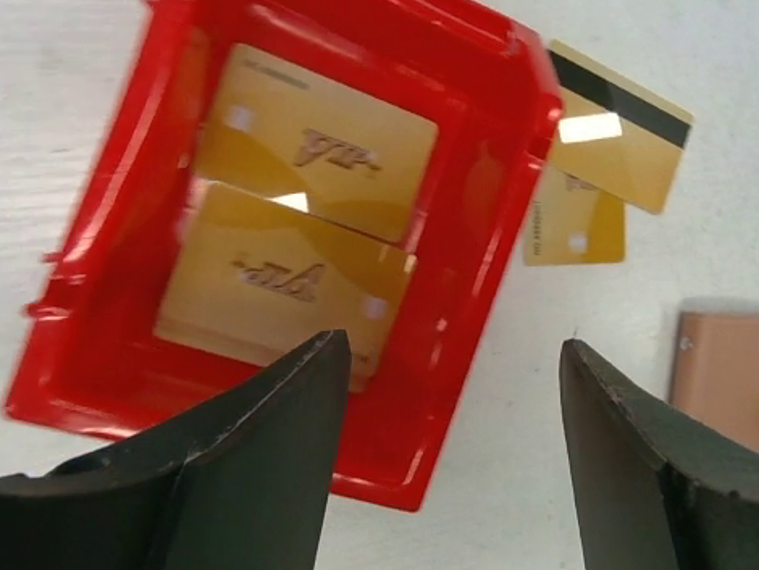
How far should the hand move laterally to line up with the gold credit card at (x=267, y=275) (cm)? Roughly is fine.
left 8 centimeters

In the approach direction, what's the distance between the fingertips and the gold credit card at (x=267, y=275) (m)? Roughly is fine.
0.07 meters

